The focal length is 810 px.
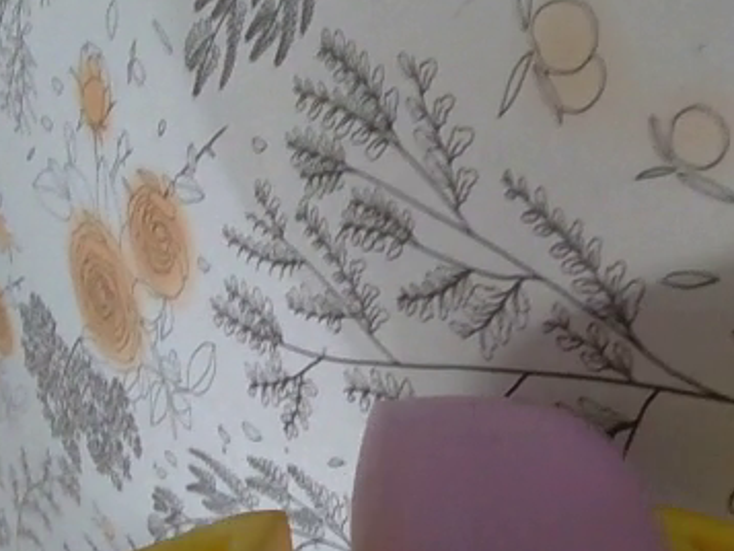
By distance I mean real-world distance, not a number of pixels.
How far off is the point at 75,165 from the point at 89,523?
0.133 m

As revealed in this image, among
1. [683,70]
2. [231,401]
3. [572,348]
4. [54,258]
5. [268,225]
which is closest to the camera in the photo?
[683,70]

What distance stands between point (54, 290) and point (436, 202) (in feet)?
0.561

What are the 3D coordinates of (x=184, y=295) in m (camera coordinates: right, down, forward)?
(-0.040, 0.004, 0.185)

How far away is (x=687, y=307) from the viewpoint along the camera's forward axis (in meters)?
0.088

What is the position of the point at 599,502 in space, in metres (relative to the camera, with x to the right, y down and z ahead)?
(0.023, 0.023, 0.079)

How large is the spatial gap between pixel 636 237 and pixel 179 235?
113 mm

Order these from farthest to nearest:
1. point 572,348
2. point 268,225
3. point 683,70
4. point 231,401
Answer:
point 231,401, point 268,225, point 572,348, point 683,70

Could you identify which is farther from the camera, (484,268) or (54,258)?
(54,258)

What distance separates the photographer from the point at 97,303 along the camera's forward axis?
0.225 meters

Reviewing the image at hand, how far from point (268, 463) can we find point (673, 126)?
0.120 meters

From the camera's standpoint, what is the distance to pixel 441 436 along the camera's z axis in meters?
0.094

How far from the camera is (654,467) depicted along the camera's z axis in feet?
0.320

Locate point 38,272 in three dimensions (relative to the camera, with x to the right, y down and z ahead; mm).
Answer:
(-101, -1, 258)

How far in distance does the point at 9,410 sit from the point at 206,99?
0.714 ft

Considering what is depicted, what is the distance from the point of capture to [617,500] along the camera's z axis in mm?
80

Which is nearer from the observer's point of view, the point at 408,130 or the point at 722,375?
the point at 722,375

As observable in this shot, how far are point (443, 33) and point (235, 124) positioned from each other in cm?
5.6

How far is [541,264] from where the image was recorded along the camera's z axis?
0.338ft

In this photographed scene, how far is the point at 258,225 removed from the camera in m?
0.153

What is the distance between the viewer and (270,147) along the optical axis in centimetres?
14.4

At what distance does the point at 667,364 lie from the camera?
0.302ft

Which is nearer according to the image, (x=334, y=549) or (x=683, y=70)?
(x=683, y=70)
